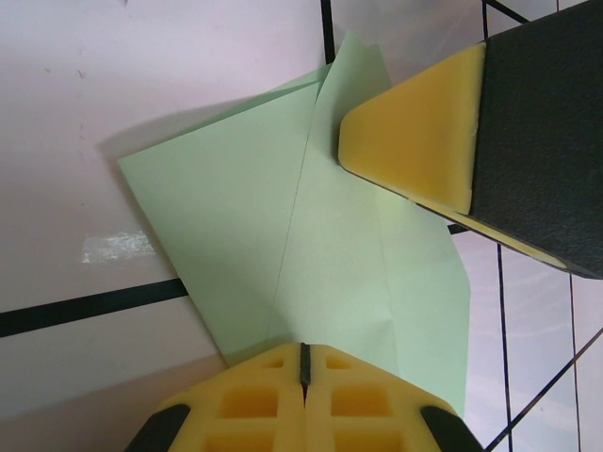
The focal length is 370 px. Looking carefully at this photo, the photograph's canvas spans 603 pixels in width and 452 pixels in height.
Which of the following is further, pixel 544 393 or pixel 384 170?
pixel 544 393

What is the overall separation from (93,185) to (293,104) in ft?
0.173

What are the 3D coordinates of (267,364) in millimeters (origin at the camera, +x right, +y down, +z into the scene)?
(-7, 30, 80)

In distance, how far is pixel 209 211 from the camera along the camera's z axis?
83 mm

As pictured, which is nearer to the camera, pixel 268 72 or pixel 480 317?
pixel 268 72

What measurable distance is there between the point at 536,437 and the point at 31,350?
238 mm

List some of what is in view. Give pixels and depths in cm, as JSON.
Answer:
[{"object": "green paper", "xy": [311, 244], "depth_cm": 10.1}]

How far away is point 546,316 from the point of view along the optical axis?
0.688 ft

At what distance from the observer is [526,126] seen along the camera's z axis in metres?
0.073

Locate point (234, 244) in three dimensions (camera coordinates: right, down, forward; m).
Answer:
(-0.015, 0.004, 0.087)

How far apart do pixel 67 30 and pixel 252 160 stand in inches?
1.69

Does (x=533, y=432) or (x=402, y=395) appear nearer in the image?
(x=402, y=395)

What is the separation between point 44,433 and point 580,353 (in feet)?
0.985

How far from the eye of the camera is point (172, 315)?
0.255 feet

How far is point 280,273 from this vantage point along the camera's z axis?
0.095 metres

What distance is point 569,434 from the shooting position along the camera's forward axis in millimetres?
231

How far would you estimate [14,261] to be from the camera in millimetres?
61

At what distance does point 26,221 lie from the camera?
62mm
